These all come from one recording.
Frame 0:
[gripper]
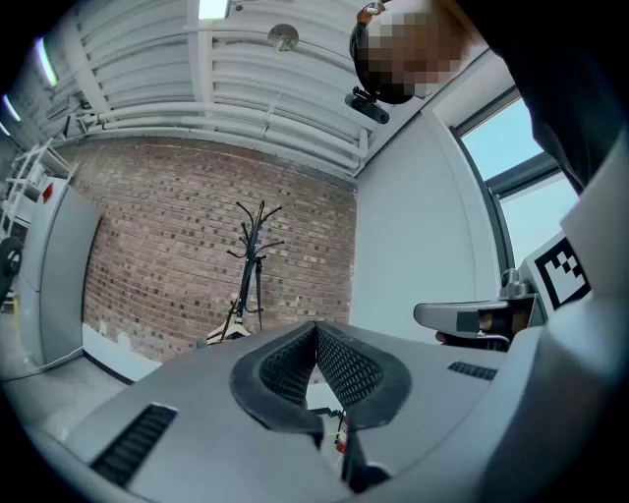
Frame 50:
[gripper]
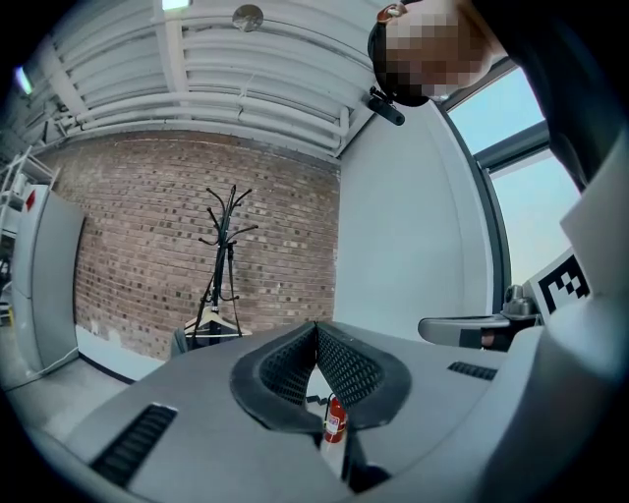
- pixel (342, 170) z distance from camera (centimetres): 159
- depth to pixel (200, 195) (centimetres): 102
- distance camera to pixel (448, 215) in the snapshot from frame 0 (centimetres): 72
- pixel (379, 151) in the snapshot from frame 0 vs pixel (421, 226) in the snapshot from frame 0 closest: pixel (421, 226) in the snapshot from frame 0
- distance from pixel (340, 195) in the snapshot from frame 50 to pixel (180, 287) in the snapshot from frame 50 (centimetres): 170
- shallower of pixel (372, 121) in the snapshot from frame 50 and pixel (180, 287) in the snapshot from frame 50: pixel (180, 287) in the snapshot from frame 50
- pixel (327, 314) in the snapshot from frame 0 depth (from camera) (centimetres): 125
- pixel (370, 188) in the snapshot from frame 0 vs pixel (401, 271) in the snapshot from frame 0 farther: pixel (370, 188) in the snapshot from frame 0
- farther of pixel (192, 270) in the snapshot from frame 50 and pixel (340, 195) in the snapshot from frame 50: pixel (340, 195) in the snapshot from frame 50
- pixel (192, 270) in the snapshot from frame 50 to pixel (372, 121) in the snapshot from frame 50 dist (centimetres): 214
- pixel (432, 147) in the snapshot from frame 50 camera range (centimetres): 66
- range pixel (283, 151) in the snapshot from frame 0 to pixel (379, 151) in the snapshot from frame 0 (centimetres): 108
